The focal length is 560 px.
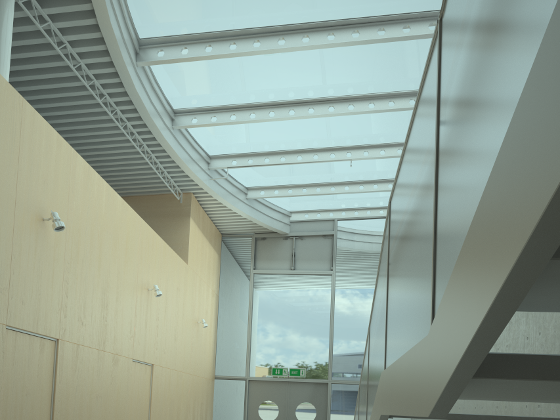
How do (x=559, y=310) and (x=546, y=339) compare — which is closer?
(x=559, y=310)

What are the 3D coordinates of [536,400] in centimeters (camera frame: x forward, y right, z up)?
(270, 130, -94)

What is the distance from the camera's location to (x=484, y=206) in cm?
112

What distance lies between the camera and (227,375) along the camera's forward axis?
13.0 m

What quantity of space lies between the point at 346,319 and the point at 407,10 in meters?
7.42

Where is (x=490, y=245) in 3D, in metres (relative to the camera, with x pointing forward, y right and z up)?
(1.04, 0.38, -0.06)

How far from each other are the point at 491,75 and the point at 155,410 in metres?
8.39

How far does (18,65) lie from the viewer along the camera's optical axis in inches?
286

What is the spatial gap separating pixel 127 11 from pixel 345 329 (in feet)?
27.3

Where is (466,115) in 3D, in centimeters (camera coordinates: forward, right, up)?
(146, 44, 21)

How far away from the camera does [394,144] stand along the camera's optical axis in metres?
10.8

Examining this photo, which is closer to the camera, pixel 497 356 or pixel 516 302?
pixel 516 302

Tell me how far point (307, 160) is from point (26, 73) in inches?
196

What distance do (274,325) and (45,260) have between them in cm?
831

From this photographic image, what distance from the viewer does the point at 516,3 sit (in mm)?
1114

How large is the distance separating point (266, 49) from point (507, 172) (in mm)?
6916

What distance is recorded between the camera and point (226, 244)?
1409cm

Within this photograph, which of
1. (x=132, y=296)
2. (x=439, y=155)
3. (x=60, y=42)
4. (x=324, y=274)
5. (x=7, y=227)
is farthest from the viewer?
(x=324, y=274)

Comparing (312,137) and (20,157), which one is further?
(312,137)

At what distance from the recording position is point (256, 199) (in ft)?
42.6

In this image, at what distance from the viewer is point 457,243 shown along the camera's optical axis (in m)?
1.42

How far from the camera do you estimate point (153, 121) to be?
8541mm

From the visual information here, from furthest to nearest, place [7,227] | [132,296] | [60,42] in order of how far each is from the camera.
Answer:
[132,296] > [60,42] > [7,227]
